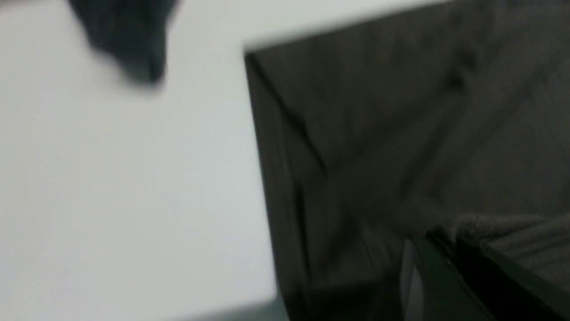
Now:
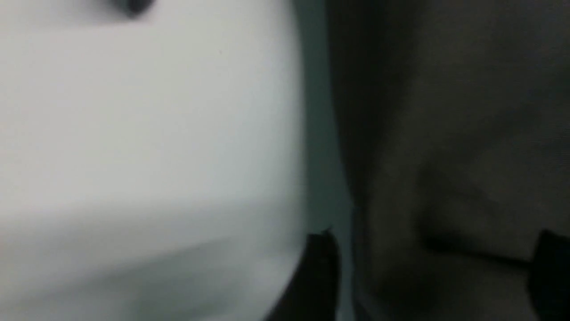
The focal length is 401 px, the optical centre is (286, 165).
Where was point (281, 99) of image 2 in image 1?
[234, 138]
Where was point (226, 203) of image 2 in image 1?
[201, 198]
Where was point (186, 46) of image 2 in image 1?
[181, 109]
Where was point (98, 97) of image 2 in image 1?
[131, 135]
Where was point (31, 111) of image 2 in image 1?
[94, 142]
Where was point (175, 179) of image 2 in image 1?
[171, 183]
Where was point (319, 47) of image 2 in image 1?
[256, 111]
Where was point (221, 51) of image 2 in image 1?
[200, 113]
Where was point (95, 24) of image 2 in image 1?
[133, 98]
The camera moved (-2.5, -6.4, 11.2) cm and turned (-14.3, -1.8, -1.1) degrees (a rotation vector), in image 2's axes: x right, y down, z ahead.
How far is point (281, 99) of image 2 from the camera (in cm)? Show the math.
Same point in image 1: (234, 138)
Lens distortion: small
Without the rotation = (234, 138) rotated by (14.3, 1.8, 1.1) degrees = (246, 33)
Parallax in y = 33 − 99 = -66 px
Pixels from centre = 33 − 165 = -132 px
Depth = (focal length × move down − pixels from centre × move ahead) / parallax = (401 × (-6.4) − (-132) × 11.2) / (-66) = (-2566.4 − (-1478.4)) / (-66) = -1088 / (-66) = 16.5 cm
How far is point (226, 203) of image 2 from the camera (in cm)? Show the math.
Same point in image 1: (201, 198)
Lens distortion: small
Without the rotation = (201, 198) rotated by (14.3, 1.8, 1.1) degrees = (214, 96)
Parallax in y = 96 − 203 = -107 px
Pixels from centre = 96 − 165 = -69 px
Depth = (focal length × move down − pixels from centre × move ahead) / parallax = (401 × (-6.4) − (-69) × 11.2) / (-107) = (-2566.4 − (-772.8)) / (-107) = -1793.6 / (-107) = 16.8 cm
